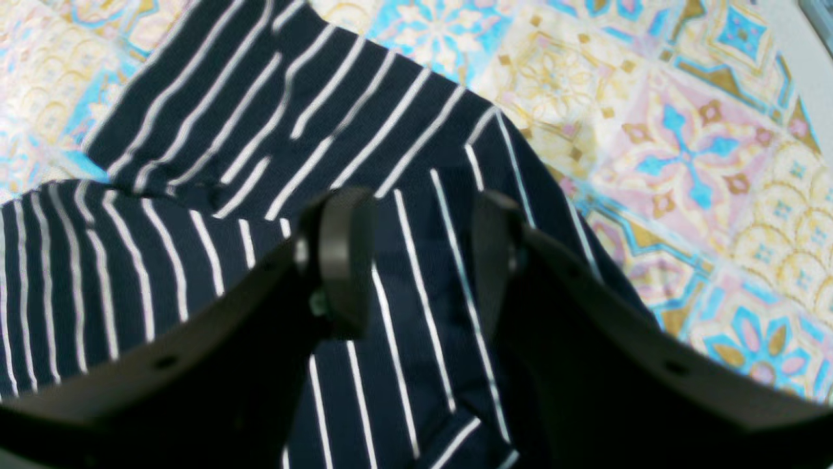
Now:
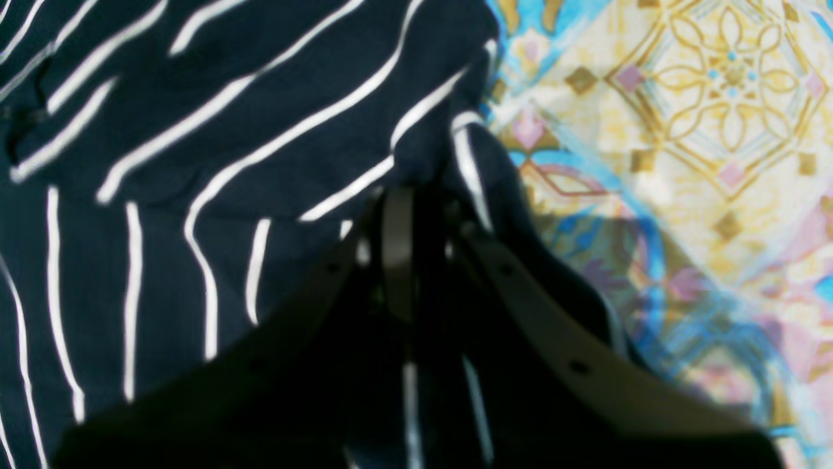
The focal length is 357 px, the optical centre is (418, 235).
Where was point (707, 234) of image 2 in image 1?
[567, 159]
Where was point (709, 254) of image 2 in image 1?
[571, 169]
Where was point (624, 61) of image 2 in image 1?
[501, 90]
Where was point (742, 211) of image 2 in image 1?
[579, 144]
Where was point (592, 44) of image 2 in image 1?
[484, 87]
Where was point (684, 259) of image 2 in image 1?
[560, 174]
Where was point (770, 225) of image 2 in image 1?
[596, 146]
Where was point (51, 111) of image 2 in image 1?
[225, 184]
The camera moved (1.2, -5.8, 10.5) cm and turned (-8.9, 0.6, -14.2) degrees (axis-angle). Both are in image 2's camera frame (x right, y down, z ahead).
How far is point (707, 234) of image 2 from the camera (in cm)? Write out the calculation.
Same point in image 1: (567, 159)
Lens distortion: small
Without the rotation = (567, 159) rotated by (8.9, -0.6, 14.2) degrees = (590, 140)
Shift in x = 590 - 707 = -117 px
Pixels from centre = 590 - 418 = 172 px
Depth = (focal length * move right - pixels from centre * move ahead) / shift = (357 * 1.2 - 172 * 10.5) / (-117) = (428.4 - 1806) / (-117) = -1377.6 / (-117) = 11.8 cm
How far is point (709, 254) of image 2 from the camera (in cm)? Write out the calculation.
Same point in image 1: (571, 169)
Lens distortion: small
Without the rotation = (571, 169) rotated by (8.9, -0.6, 14.2) degrees = (590, 152)
Shift in x = 590 - 709 = -119 px
Pixels from centre = 590 - 418 = 172 px
Depth = (focal length * move right - pixels from centre * move ahead) / shift = (357 * 1.2 - 172 * 10.5) / (-119) = (428.4 - 1806) / (-119) = -1377.6 / (-119) = 11.6 cm
